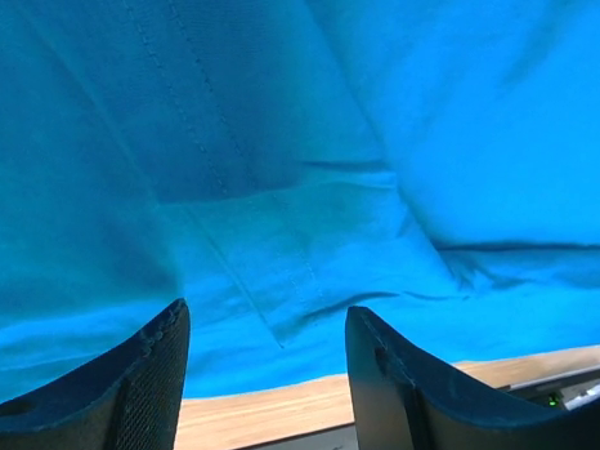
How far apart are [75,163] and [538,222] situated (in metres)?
0.178

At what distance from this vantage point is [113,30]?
8.9cm

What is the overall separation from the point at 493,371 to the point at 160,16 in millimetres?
382

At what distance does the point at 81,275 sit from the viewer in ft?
0.434

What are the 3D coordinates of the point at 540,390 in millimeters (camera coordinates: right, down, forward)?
(231, 159, 484)

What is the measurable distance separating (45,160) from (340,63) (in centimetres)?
6.6

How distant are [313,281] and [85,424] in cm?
11.1

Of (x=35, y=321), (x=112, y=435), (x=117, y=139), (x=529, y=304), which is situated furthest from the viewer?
(x=529, y=304)

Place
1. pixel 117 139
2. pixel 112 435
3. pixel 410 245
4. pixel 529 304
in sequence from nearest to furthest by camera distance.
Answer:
pixel 112 435
pixel 117 139
pixel 410 245
pixel 529 304

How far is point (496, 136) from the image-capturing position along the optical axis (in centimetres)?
15.4

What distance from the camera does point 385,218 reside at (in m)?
0.147

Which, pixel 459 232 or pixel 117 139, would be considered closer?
pixel 117 139

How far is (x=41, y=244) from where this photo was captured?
120mm

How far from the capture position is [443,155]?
152 millimetres

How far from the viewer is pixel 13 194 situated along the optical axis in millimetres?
106

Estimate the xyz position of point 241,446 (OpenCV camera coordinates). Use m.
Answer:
(-0.039, 0.147, 0.327)

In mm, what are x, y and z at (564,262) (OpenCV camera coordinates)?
(120, 17, 232)

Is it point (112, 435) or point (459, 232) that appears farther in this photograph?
point (459, 232)

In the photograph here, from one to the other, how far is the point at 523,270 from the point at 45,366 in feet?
0.617

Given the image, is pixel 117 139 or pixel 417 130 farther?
pixel 417 130

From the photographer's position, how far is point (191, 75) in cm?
10.1

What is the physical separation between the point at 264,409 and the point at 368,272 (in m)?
0.153

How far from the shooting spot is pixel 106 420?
0.070 meters
